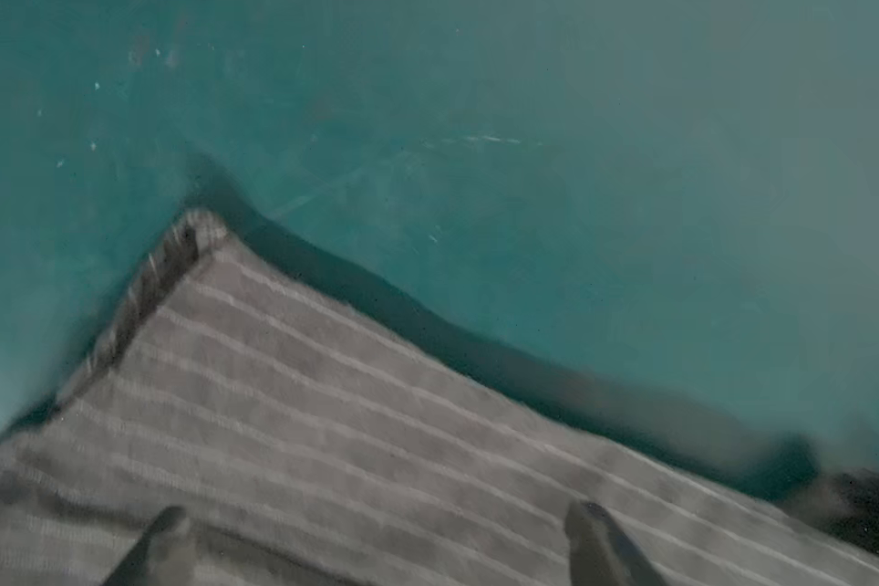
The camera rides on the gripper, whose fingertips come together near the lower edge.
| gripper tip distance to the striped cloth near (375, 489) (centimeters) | 14 |
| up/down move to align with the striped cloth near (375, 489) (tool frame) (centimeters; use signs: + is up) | -10 |
